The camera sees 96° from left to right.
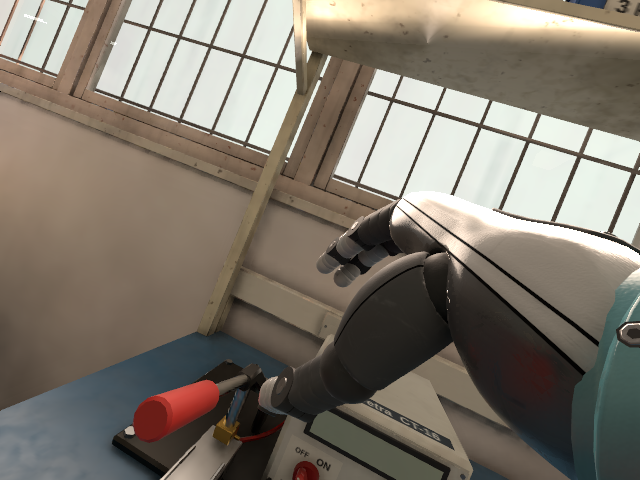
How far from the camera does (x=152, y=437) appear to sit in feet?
0.531

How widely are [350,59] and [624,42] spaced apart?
0.443 m

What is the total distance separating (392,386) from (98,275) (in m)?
0.832

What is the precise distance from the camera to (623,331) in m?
0.041

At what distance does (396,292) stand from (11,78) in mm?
1459

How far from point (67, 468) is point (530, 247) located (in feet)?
1.421

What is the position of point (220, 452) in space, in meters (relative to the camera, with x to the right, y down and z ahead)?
(-0.113, 0.240, 0.323)

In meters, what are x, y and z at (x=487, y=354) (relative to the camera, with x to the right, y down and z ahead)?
(0.035, 0.024, 0.060)

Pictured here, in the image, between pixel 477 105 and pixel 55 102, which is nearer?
pixel 55 102

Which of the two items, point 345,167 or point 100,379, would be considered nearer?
point 100,379

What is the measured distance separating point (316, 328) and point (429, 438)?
1.171 feet

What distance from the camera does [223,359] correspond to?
593mm

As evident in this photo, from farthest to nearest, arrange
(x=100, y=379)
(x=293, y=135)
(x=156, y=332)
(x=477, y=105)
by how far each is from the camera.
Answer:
(x=477, y=105), (x=156, y=332), (x=293, y=135), (x=100, y=379)

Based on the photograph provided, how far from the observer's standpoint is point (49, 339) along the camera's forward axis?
81.5 centimetres

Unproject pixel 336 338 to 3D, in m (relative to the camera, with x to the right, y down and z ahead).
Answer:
(0.006, 0.034, 0.099)

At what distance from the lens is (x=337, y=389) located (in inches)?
3.74

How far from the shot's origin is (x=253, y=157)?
2.592 feet

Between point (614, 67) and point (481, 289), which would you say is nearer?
point (481, 289)

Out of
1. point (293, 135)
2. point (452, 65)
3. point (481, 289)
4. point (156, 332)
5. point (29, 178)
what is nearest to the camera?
point (481, 289)

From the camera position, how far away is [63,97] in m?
0.902

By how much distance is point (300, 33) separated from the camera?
0.548 m

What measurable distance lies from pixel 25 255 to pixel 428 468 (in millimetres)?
1150

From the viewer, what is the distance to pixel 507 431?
23.65 inches
